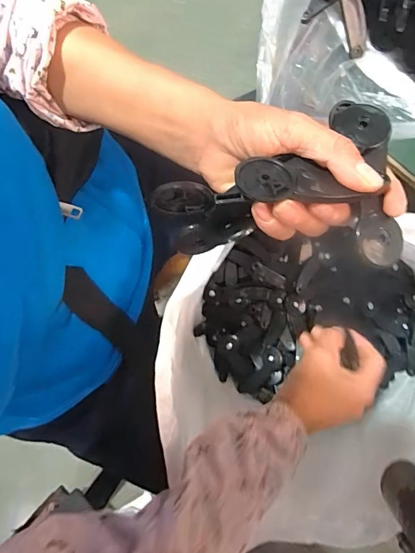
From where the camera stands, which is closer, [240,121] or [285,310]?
[240,121]

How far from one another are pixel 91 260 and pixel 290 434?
24.0 centimetres

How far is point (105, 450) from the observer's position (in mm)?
562

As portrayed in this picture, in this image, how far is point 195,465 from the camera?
35.7 cm

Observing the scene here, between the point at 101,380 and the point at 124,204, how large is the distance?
0.202 m

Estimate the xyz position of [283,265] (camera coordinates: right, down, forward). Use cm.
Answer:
(12.3, -2.1, 64.6)

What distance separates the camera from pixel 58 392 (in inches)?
17.68

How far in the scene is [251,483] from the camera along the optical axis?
0.346 metres

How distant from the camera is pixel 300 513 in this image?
0.420 meters

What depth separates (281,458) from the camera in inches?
14.12

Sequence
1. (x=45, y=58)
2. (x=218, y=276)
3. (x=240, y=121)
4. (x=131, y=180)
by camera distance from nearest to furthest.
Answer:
(x=240, y=121) < (x=45, y=58) < (x=131, y=180) < (x=218, y=276)

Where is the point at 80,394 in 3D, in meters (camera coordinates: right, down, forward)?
(-0.136, 0.123, 0.492)

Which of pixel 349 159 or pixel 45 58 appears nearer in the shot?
pixel 349 159

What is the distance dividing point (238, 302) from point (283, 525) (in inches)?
12.84

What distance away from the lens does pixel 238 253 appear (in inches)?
25.96

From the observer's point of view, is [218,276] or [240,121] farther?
[218,276]

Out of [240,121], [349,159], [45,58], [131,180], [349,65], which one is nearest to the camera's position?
[349,159]

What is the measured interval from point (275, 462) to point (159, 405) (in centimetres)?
10.8

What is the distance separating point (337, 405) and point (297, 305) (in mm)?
262

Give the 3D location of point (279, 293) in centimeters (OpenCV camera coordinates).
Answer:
(11.5, 2.2, 64.5)

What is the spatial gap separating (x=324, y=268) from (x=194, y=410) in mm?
290

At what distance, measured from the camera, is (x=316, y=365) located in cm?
39.0

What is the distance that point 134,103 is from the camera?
0.893 feet
